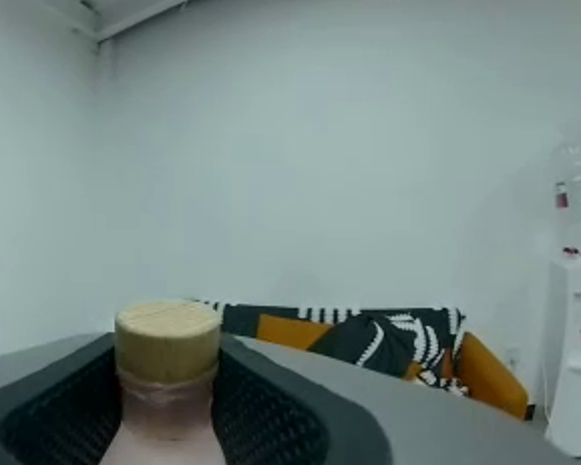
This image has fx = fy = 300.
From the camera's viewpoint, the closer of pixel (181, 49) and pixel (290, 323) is pixel (290, 323).
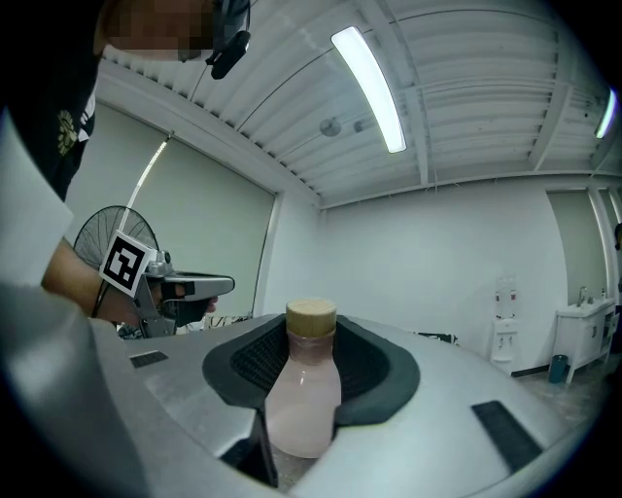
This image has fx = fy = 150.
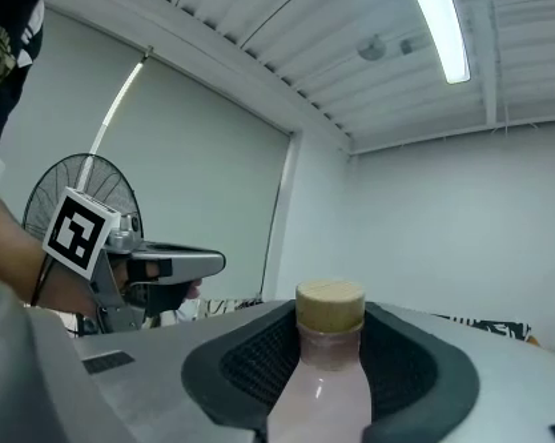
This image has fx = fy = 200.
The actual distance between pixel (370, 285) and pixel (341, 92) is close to 2.4 m.
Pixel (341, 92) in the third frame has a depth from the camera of 1.9 m.
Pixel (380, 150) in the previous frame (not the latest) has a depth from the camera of 1.7 m.
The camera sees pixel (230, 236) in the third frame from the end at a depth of 1.8 m.
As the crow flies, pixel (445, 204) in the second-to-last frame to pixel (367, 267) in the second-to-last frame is 1.5 m.
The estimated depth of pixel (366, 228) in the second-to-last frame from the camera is 2.4 m.
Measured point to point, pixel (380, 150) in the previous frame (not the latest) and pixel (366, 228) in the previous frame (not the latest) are 1.2 m apart.
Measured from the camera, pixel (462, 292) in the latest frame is 1.4 m away.
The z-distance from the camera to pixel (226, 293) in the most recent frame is 2.0 m.
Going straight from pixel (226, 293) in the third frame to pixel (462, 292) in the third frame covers 2.4 m.
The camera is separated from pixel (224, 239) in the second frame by 1.8 m.
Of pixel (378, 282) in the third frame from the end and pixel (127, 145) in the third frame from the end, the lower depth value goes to pixel (378, 282) in the third frame from the end.
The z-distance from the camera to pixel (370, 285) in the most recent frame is 2.3 m.
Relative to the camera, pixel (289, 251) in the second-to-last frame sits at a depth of 2.3 m.
